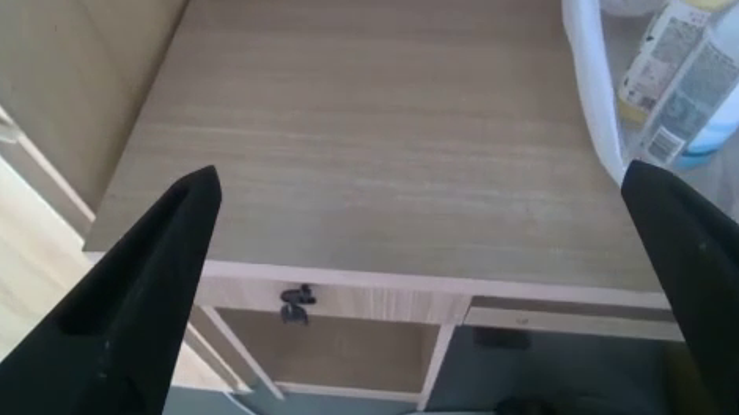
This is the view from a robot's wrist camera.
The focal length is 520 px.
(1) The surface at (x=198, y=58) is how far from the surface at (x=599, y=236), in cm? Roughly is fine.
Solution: 42
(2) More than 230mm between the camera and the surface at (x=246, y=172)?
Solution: yes
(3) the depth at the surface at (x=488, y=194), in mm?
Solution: 451
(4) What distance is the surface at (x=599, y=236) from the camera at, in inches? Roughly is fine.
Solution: 17
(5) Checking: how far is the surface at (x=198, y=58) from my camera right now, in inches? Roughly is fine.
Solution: 21
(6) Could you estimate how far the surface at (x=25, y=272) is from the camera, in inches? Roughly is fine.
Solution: 22
